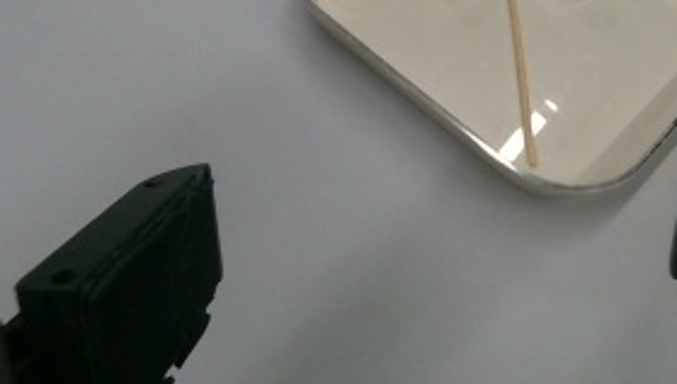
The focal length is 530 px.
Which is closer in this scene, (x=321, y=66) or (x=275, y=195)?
(x=275, y=195)

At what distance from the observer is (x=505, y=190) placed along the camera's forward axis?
0.168 m

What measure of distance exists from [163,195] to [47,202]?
11.0 cm

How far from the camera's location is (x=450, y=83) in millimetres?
187

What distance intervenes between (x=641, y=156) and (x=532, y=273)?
0.051 meters

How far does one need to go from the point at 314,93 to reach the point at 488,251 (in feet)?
0.270

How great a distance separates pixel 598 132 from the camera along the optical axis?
0.176 metres

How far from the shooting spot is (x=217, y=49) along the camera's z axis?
0.200 meters

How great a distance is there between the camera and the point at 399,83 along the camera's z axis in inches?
6.75

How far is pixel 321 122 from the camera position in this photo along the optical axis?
183 mm

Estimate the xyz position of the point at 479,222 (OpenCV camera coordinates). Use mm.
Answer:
(44, 9, 163)

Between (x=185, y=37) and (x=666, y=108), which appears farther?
(x=185, y=37)

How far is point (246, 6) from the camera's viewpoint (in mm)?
211

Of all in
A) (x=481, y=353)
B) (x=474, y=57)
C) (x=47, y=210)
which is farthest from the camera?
(x=474, y=57)

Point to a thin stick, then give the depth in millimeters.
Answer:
(510,23), 201 millimeters

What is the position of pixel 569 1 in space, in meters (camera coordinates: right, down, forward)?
(0.097, -0.080, 0.207)

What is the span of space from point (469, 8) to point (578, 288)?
0.118 meters

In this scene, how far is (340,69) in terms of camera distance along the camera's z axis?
19.4 cm
